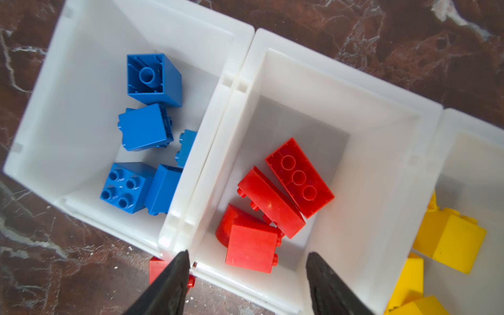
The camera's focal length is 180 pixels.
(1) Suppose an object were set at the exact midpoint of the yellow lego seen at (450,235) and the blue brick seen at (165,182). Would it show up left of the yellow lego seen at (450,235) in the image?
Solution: yes
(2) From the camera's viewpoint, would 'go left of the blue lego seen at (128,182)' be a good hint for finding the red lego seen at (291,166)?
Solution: no
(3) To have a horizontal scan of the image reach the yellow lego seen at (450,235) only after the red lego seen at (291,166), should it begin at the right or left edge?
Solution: left
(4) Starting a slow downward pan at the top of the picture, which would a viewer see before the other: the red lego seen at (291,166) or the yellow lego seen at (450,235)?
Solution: the red lego
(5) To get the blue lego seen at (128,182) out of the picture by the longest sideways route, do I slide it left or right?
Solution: right
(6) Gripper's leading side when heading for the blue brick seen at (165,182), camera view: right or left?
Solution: left
